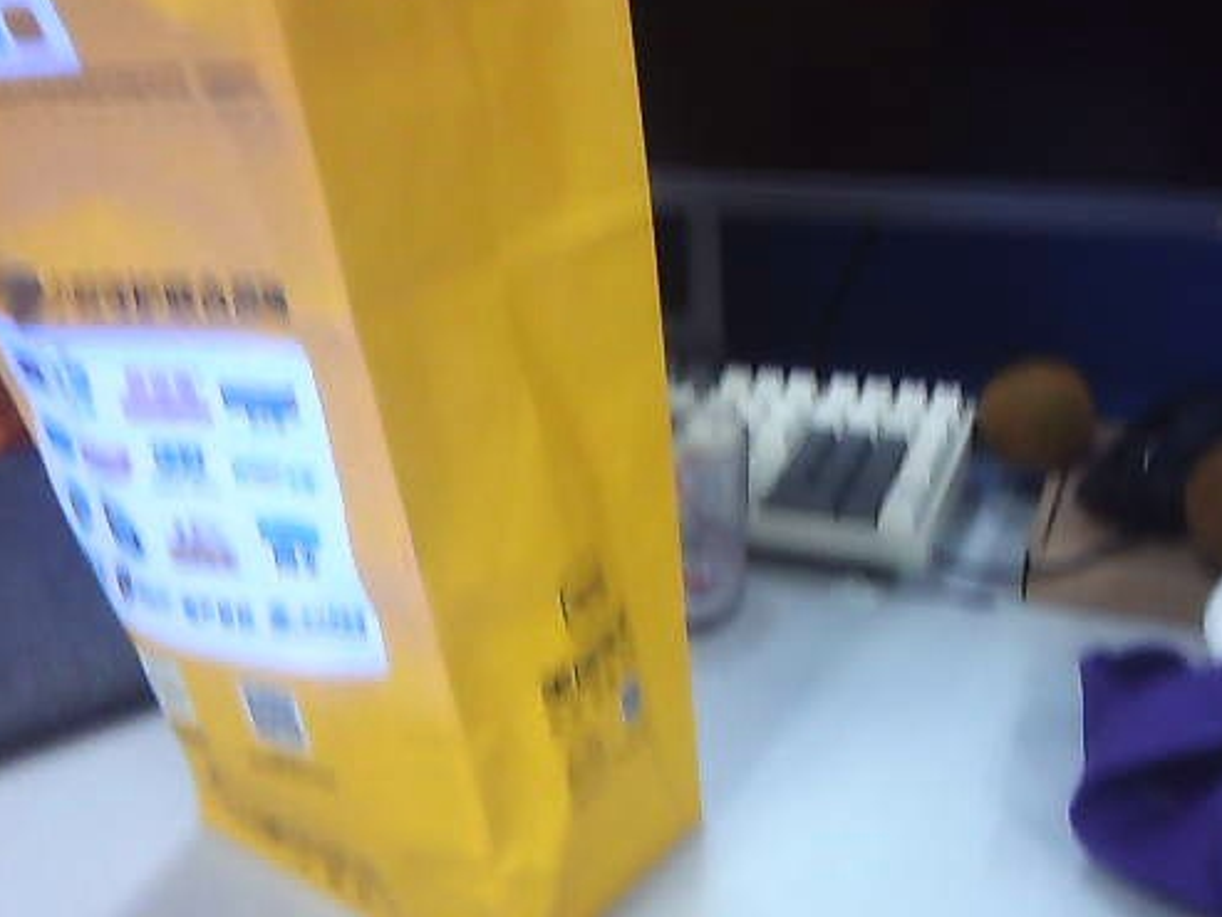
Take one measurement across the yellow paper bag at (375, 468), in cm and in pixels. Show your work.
Physical size ≈ 16.6 cm
Edge pixels: (58, 494), (668, 445)
Size in the image = sqrt((668 - 58)^2 + (494 - 445)^2) = 612 px
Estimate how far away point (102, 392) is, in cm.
27.3
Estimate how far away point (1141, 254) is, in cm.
59.1
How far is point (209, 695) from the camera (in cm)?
31.2
